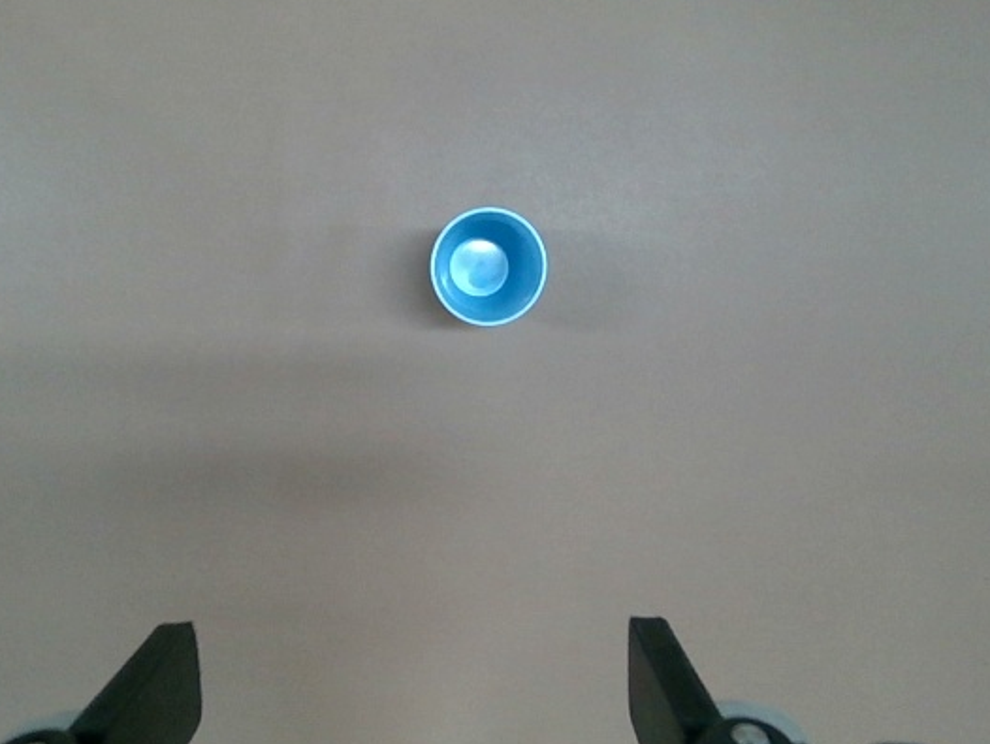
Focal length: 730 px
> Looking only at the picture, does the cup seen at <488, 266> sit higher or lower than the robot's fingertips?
higher
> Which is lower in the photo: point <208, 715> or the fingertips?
point <208, 715>
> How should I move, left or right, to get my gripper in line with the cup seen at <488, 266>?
right
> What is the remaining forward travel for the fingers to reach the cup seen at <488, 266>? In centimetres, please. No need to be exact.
40 centimetres
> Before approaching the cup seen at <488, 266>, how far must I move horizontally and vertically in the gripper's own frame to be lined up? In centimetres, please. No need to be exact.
right: 3 centimetres / up: 9 centimetres
